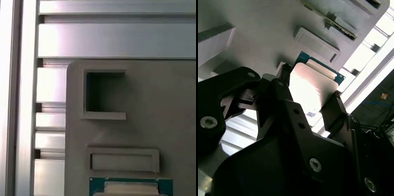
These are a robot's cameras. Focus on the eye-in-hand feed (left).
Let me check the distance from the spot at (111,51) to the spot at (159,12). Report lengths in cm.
The Euclidean distance from the spot at (111,51) to the spot at (159,12) measures 5.4 cm.
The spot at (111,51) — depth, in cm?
The camera is separated from the spot at (111,51) by 23.4 cm.
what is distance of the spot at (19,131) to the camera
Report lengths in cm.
The distance from the camera to the spot at (19,131) is 23.5 cm.
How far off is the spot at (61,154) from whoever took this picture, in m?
From the viewpoint of this photo, the spot at (61,154) is 0.235 m away.
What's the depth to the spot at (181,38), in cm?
In this image, the depth of the spot at (181,38) is roughly 23.3 cm.
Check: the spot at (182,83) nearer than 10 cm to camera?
No.
